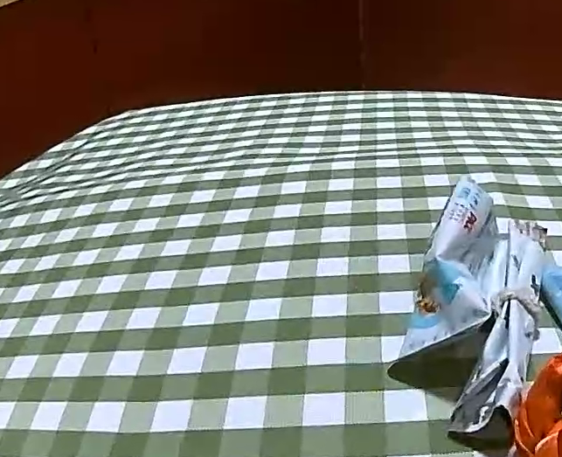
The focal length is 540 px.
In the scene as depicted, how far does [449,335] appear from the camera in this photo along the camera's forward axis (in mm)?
177

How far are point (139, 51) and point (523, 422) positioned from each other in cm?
135.9

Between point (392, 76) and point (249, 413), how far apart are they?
77.67 inches

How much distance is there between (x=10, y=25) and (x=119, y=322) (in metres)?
1.092

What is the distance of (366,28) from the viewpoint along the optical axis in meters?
1.955

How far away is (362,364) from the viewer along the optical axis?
0.195 meters

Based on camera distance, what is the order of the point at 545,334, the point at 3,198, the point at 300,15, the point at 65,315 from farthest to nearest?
the point at 300,15, the point at 3,198, the point at 65,315, the point at 545,334

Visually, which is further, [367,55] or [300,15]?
[367,55]

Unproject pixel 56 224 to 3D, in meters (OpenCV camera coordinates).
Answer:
(-0.152, -0.010, 0.345)

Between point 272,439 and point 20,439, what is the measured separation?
10.7 centimetres

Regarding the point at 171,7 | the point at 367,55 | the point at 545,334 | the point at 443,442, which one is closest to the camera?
the point at 443,442

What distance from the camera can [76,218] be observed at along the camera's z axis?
346 mm

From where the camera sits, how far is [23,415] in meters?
0.200

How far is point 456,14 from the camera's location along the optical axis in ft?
5.606

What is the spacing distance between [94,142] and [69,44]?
31.65 inches

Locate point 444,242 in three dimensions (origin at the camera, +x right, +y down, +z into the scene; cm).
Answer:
(6.3, 0.4, 20.4)

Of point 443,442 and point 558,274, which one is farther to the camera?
point 558,274

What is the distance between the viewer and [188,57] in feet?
4.700

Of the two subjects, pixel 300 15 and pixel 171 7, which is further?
pixel 300 15

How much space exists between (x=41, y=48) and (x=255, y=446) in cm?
120.2

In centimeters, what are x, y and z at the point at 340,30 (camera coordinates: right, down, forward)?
(18.5, -73.5, 188.9)

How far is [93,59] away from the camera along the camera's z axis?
1224mm

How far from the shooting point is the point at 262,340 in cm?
21.5
